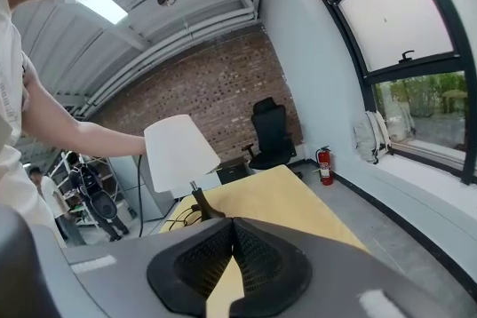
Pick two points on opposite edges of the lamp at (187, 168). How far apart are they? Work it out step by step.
True size ≈ 18.3 cm
Edges: (151, 174), (219, 163)
Size in the image = sqrt((219 - 151)^2 + (174 - 163)^2) = 69 px
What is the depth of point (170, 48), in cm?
164.4
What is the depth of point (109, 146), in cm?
32.1
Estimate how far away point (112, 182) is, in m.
2.36
